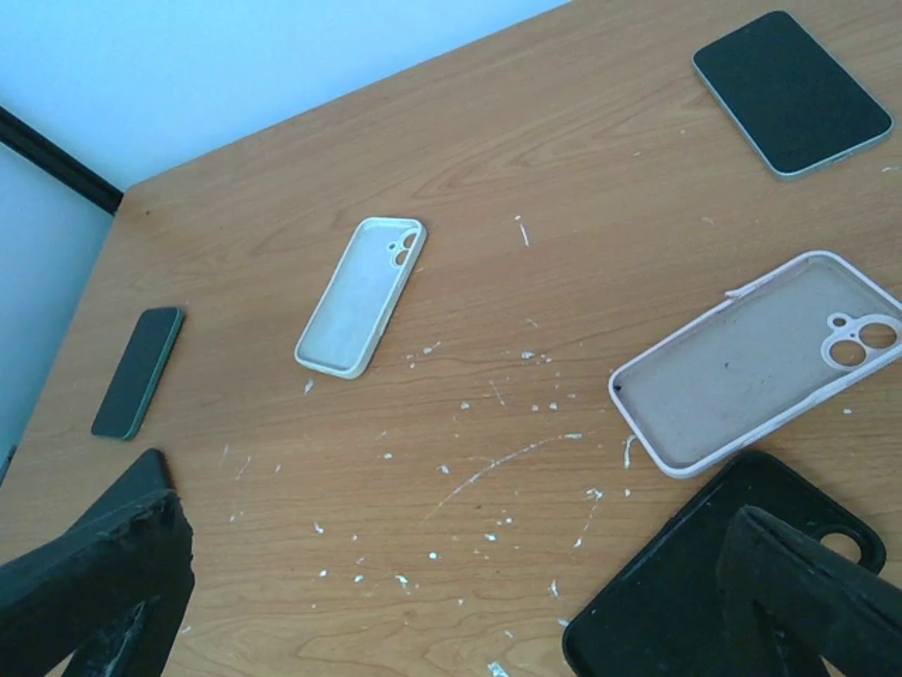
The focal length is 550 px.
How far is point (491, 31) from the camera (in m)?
0.579
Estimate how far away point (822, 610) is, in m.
0.070
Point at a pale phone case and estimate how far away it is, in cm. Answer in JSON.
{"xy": [806, 330], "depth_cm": 30.8}
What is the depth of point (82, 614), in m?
0.070
